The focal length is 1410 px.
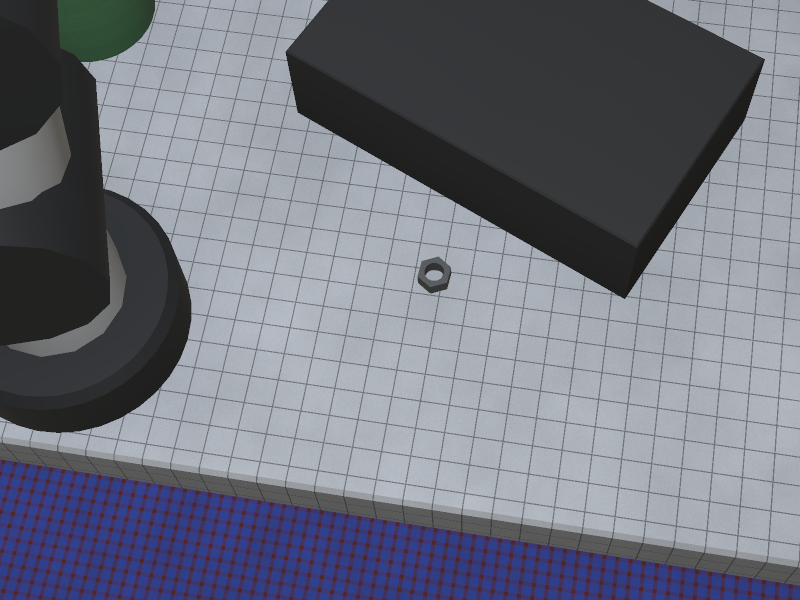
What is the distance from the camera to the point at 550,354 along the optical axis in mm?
585

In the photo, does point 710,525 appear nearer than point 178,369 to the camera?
Yes

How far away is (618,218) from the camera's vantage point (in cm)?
55.5

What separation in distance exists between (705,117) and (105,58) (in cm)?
27.6

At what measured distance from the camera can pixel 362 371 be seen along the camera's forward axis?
23.04 inches

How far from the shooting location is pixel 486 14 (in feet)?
1.96

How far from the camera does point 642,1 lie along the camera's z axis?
59.7 cm

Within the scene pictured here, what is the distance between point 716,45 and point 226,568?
1.02 m

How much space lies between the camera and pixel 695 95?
57.7 cm

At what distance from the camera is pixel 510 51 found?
589mm

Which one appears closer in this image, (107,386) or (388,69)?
(107,386)

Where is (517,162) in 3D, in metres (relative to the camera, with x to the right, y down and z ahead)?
(0.047, -0.055, 0.567)

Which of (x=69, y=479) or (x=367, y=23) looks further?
(x=69, y=479)

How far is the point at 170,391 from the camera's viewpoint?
58.5 cm

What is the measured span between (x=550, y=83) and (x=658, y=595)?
967 mm

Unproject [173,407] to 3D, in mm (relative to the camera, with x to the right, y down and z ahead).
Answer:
(-93, 44, 582)

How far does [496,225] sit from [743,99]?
0.380ft
